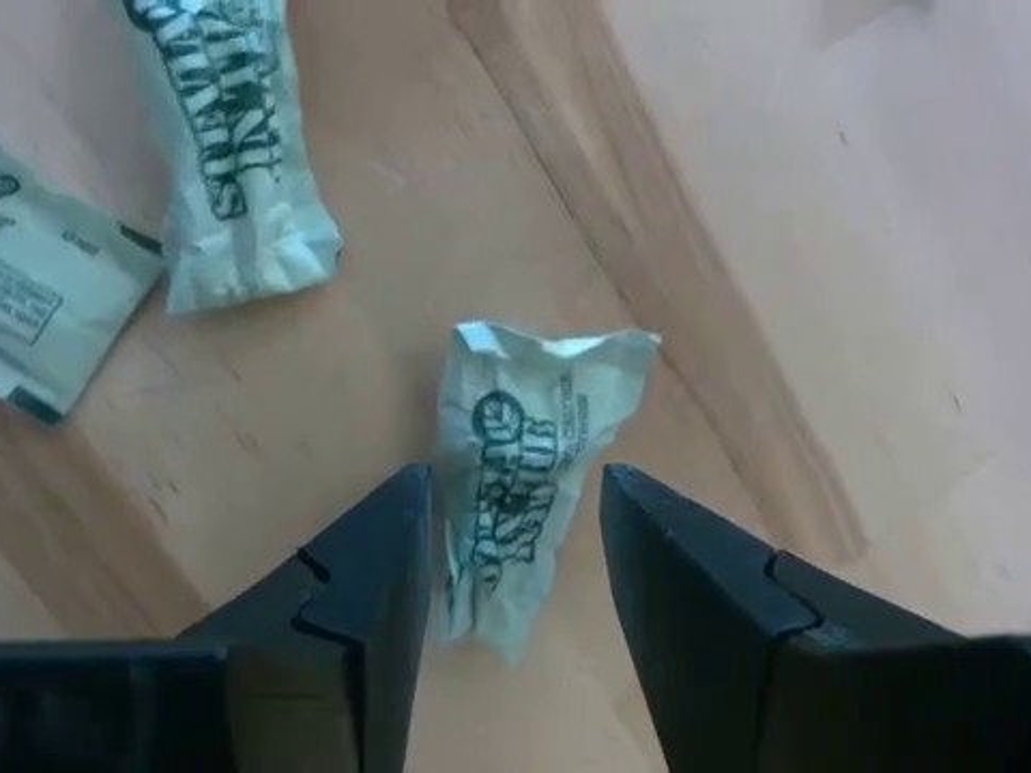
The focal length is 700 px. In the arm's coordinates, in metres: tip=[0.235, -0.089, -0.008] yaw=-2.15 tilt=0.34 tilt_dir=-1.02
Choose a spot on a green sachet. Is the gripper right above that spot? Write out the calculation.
Green sachet: at (529, 499)
Spot straight below the gripper: (535, 502)
Gap right in the image ≈ -0.002 m
Gap up in the image ≈ 0.001 m
Image right, in the arm's axes = (cos(yaw), sin(yaw)) = (cos(-2.15), sin(-2.15)) = (-0.547, -0.837)
Image up, in the arm's axes = (-sin(yaw), cos(yaw)) = (0.837, -0.547)
Move = gap right * image right + gap up * image up = -0.002 * (-0.547, -0.837) + 0.001 * (0.837, -0.547) = (0.002, 0.001) m
New position = tip + move = (0.235, -0.089) + (0.002, 0.001) = (0.237, -0.088) m
Distance to move = sqrt(0.002^2 + 0.001^2) = 0.002 m
Lined up (within 0.02 m)? 0.002 < 0.02, so yes
